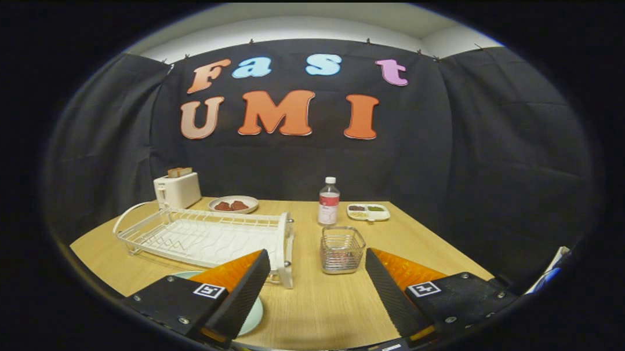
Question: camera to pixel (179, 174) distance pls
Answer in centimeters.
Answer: 61.6 centimeters

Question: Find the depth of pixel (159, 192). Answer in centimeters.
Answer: 53.3 centimeters

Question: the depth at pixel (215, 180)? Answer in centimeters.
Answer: 83.1 centimeters

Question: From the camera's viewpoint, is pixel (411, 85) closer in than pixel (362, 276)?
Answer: No

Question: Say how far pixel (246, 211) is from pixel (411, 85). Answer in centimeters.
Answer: 100.8 centimeters

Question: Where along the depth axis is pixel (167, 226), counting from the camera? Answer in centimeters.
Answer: 45.0 centimeters

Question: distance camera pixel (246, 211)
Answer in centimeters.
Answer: 64.5 centimeters

